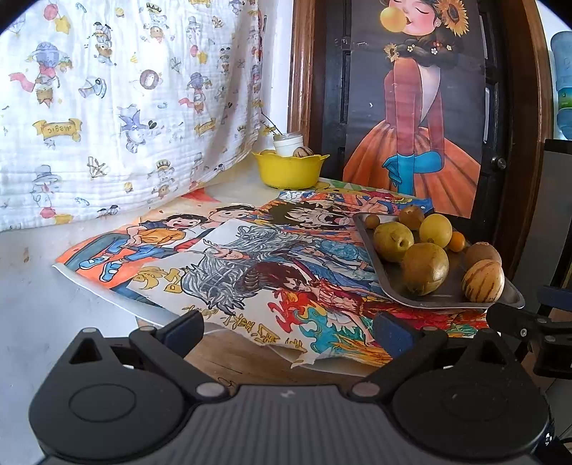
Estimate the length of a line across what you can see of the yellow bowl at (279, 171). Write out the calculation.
Physical span ≈ 16.8 cm
Edge pixels: (258, 168), (319, 173)
Span in the image = √((319 − 258)² + (173 − 168)²) = 61 px
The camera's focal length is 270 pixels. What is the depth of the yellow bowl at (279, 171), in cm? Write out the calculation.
Depth = focal length × physical span ÷ span in the image = 270 × 16.8 ÷ 61 = 74.4 cm
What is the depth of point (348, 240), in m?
0.400
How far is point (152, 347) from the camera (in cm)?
7.6
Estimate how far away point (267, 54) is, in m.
0.705
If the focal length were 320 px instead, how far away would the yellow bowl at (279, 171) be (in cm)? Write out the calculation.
Depth = focal length × physical span ÷ span in the image = 320 × 16.8 ÷ 61 = 88.1 cm
